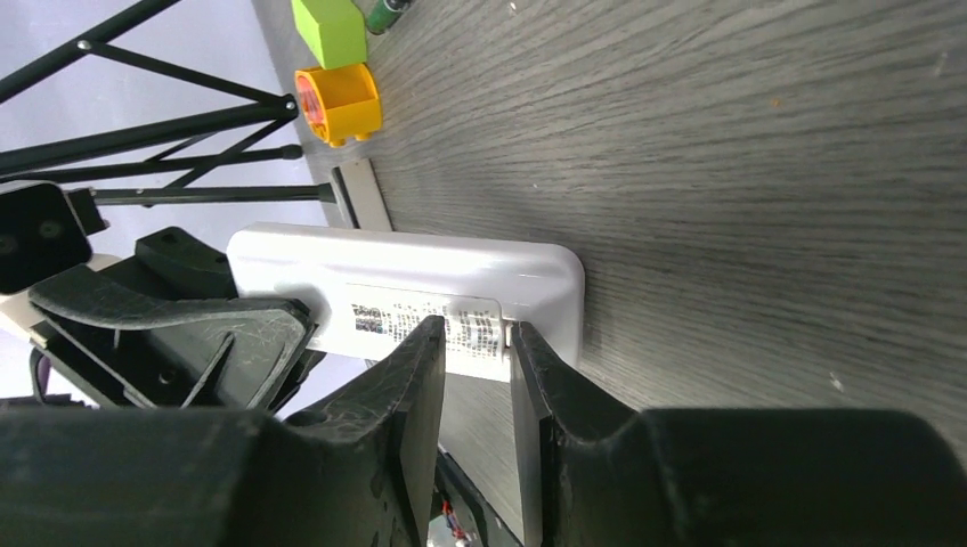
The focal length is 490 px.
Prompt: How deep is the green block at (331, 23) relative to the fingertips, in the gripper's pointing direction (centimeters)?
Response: 17 cm.

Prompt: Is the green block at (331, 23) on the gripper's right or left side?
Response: Confirmed: left.

